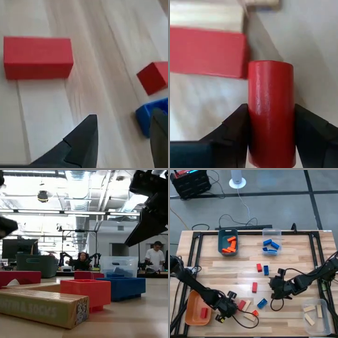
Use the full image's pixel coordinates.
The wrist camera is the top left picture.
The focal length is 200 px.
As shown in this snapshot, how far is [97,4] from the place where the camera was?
0.27 meters

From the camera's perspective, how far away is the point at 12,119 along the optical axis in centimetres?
18.3

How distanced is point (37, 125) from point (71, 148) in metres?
0.12

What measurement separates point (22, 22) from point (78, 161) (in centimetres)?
20.3

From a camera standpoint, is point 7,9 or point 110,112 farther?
point 7,9

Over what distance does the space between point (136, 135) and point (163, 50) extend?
125 millimetres

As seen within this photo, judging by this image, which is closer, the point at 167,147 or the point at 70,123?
the point at 167,147

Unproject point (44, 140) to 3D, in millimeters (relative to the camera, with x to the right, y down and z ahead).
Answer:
(-35, 50, 181)

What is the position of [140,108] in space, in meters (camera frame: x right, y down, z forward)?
(0.057, 0.025, 0.202)

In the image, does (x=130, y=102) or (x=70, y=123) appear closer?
(x=70, y=123)

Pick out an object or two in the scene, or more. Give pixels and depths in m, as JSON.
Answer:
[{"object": "smaller red block", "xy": [160, 77], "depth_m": 0.214}]

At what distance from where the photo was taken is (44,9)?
0.808 feet

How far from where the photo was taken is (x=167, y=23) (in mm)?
289

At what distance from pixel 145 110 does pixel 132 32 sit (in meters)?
0.12

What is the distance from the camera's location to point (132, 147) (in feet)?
0.65

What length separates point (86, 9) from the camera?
0.26 metres

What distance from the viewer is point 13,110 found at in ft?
0.61

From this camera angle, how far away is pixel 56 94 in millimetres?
203
